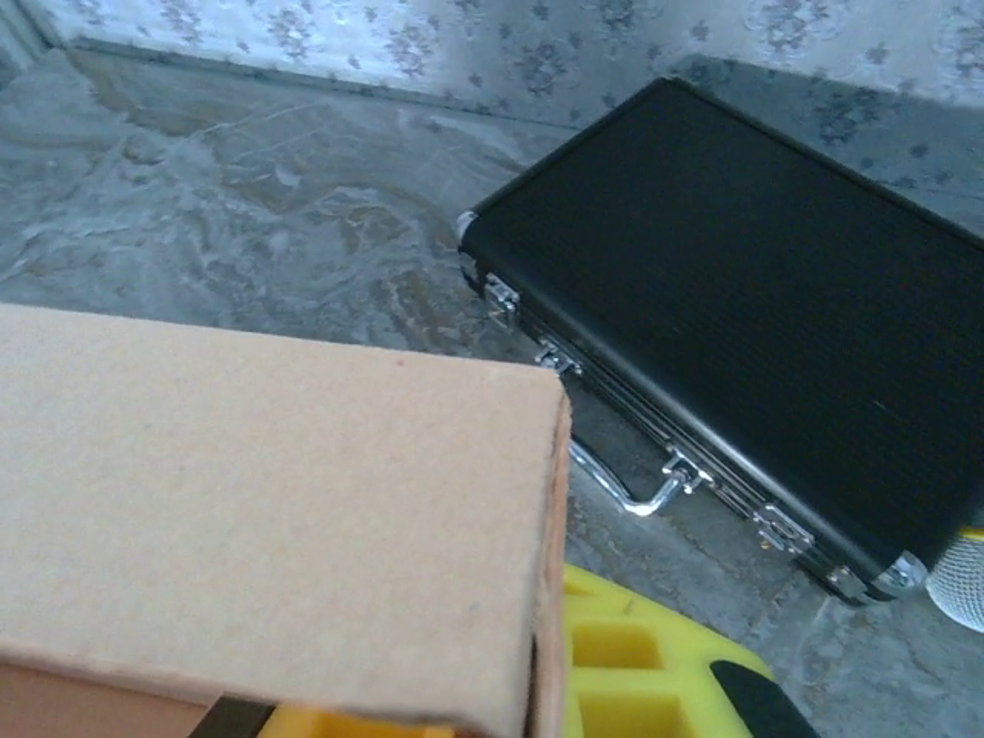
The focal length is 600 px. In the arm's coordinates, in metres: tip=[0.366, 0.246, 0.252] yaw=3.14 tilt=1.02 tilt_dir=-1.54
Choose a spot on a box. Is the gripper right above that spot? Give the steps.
Box: at (262, 508)
Spot straight below the gripper: (500, 597)
Gap right in the picture ≈ -0.024 m
Gap up in the picture ≈ 0.003 m
Picture right, in the arm's axes = (cos(yaw), sin(yaw)) = (cos(3.14), sin(3.14)) = (-1.000, 0.002)
Picture up, in the arm's axes = (-sin(yaw), cos(yaw)) = (-0.002, -1.000)
Move = gap right · picture right + gap up · picture up = -0.024 · (-1.000, 0.002) + 0.003 · (-0.002, -1.000) = (0.024, -0.003) m
Goal = tip + move = (0.366, 0.246) + (0.024, -0.003) = (0.390, 0.243) m
Distance to move = √(0.024² + (-0.003)²) = 0.024 m
Lined up (within 0.02 m)? 0.024 ≥ 0.02, so no
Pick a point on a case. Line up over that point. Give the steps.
Case: at (754, 354)
Spot straight below the gripper: (500, 597)
Gap right in the picture ≈ 0.121 m
Gap up in the picture ≈ 0.148 m
Picture right, in the arm's axes = (cos(yaw), sin(yaw)) = (cos(3.14), sin(3.14)) = (-1.000, 0.002)
Picture up, in the arm's axes = (-sin(yaw), cos(yaw)) = (-0.002, -1.000)
Move = gap right · picture right + gap up · picture up = 0.121 · (-1.000, 0.002) + 0.148 · (-0.002, -1.000) = (-0.121, -0.148) m
Goal = tip + move = (0.366, 0.246) + (-0.121, -0.148) = (0.245, 0.098) m
Distance to move = √((-0.121)² + (-0.148)²) = 0.191 m
Lined up before moving (within 0.02 m)? 0.191 ≥ 0.02, so no
